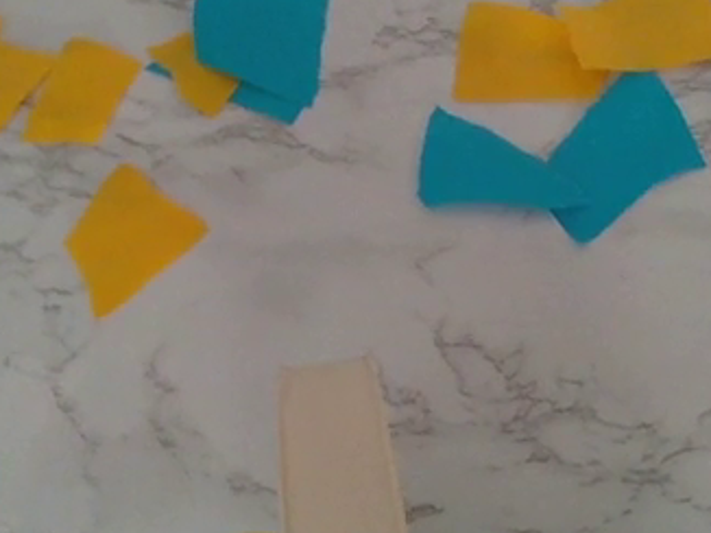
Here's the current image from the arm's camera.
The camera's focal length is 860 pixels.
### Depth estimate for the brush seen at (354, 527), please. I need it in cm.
8.6

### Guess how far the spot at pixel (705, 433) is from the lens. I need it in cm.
26.6

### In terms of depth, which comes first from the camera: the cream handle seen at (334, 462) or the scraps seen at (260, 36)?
cream handle

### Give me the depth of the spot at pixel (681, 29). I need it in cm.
33.3

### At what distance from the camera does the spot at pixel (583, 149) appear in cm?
31.7

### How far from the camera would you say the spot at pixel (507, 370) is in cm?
28.5

